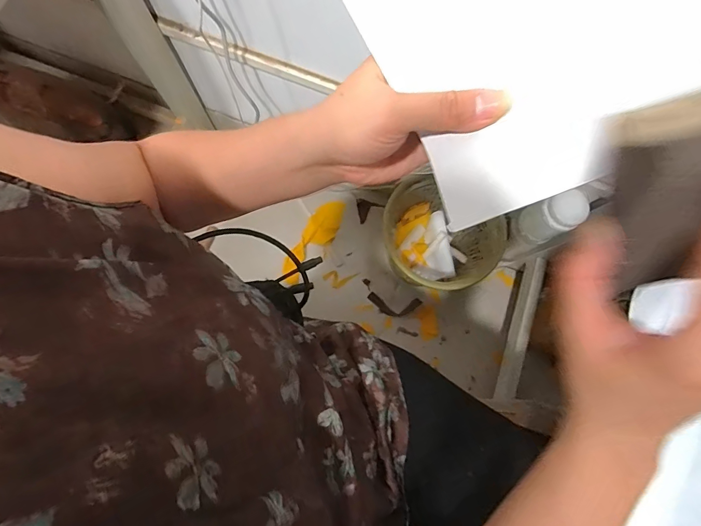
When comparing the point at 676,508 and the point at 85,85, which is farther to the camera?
the point at 85,85

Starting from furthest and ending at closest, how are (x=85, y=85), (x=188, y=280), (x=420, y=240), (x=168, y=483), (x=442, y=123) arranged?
(x=85, y=85)
(x=420, y=240)
(x=188, y=280)
(x=442, y=123)
(x=168, y=483)

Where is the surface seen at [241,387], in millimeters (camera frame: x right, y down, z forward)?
(-65, 74, 240)

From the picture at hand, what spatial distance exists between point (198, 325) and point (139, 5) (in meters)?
0.76

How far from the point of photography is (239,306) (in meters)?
0.27

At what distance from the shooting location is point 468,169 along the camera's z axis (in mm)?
222

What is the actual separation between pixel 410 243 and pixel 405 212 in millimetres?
88

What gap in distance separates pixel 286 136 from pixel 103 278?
0.14m

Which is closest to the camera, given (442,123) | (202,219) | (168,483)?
(168,483)

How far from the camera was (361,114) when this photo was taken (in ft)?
0.70

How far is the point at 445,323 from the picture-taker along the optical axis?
1119mm

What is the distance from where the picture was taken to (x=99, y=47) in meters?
1.12

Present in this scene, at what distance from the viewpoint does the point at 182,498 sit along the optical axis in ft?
0.61

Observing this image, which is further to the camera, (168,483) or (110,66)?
(110,66)

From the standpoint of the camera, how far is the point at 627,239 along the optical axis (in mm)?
196

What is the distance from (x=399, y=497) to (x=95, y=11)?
130.1 cm

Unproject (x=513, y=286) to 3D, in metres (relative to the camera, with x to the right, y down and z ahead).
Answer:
(0.441, 0.064, 1.091)

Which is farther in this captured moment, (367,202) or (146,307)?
(367,202)

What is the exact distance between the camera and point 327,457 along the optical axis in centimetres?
33.0

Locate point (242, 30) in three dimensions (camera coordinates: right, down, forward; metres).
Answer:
(-0.186, -0.402, 0.696)

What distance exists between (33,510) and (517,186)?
0.785 ft

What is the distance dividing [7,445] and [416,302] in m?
1.02

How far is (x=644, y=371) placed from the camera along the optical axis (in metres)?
0.19
